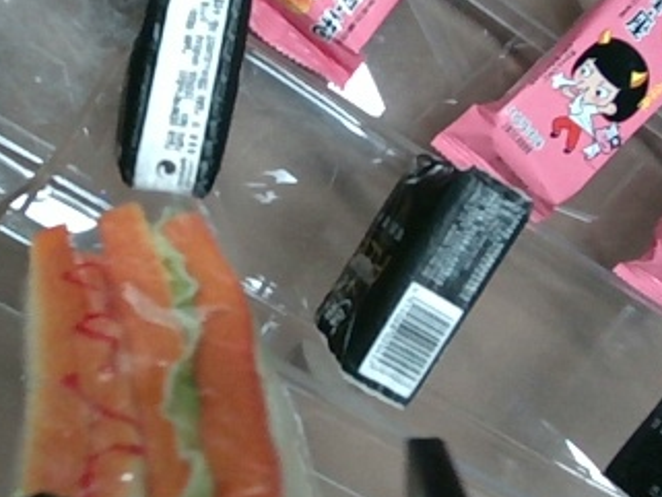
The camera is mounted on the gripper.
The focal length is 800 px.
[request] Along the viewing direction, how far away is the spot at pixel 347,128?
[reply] It's 0.37 metres away.
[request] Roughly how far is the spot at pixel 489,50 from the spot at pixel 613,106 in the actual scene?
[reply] ~0.07 metres
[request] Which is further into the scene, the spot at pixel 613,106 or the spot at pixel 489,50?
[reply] The spot at pixel 489,50, it's more distant.
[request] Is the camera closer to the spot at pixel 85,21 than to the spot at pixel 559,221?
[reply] Yep.
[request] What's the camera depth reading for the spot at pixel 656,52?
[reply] Looks like 0.32 metres.
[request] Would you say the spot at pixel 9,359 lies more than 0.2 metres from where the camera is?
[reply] Yep.
